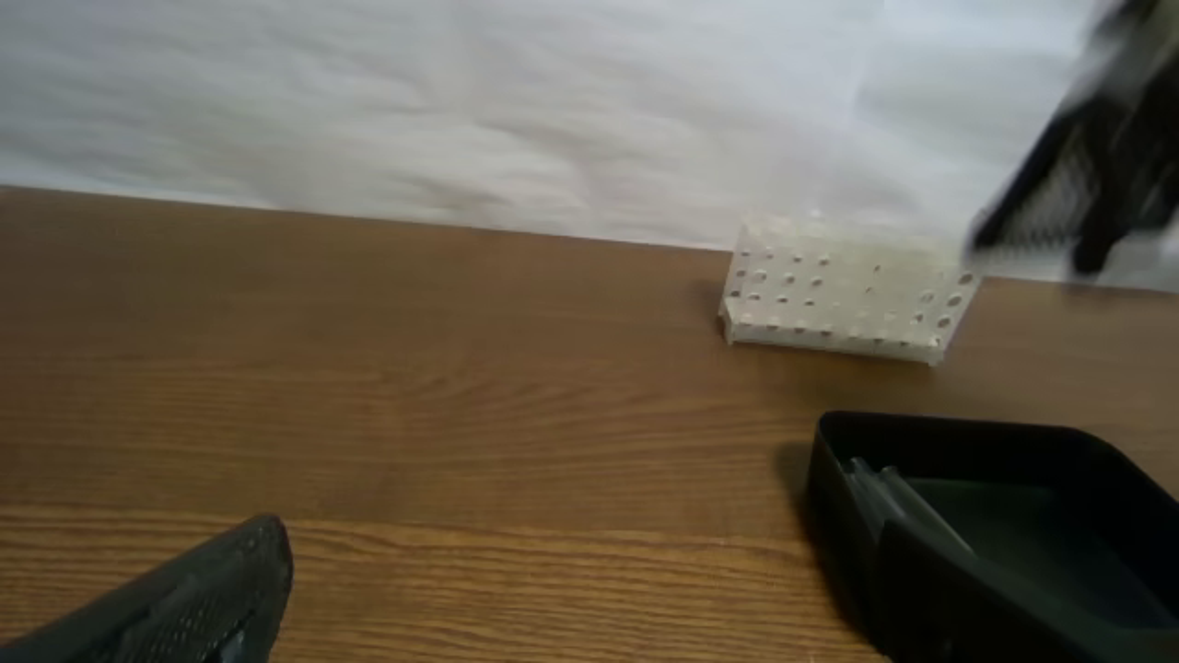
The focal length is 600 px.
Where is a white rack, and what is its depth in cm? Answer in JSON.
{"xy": [857, 291], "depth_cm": 46.4}
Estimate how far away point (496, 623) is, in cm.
25.8
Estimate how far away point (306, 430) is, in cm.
34.6
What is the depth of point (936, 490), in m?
0.359
